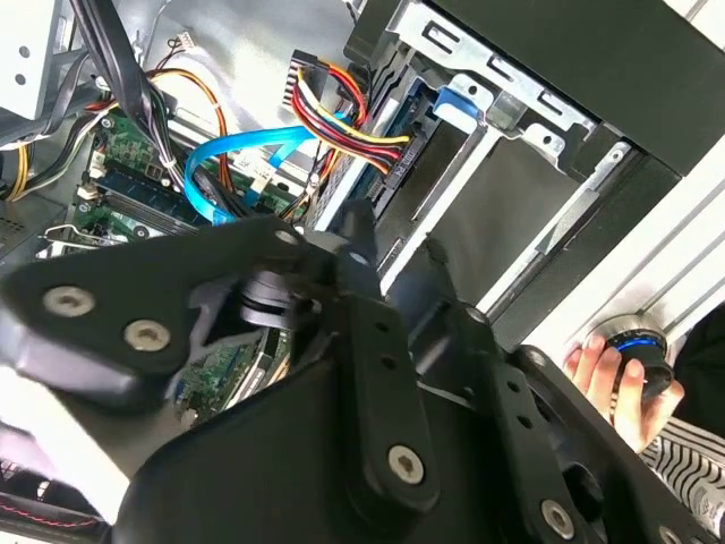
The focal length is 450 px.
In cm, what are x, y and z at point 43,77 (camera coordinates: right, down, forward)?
(-11.3, -6.9, 15.8)

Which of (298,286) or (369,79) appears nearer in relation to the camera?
(298,286)

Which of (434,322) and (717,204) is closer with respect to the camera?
(434,322)

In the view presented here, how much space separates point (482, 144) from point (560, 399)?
0.350 ft

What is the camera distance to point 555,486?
0.234 ft

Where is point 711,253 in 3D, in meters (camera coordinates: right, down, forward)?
(0.306, -0.015, 0.387)

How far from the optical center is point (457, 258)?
0.973 feet

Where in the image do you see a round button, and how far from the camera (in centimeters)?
(637, 346), 40.1 centimeters

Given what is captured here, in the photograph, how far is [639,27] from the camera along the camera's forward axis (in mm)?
138

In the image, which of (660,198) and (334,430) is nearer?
(334,430)

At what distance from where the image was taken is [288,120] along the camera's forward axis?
1.059 ft

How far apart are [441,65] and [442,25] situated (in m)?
0.022

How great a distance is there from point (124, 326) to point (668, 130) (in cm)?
17.8

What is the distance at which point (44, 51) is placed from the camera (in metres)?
0.152

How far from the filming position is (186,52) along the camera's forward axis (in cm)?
29.5

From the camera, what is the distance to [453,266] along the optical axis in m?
0.298

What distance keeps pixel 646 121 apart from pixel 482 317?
0.316 ft

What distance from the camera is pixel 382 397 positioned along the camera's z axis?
0.238 feet
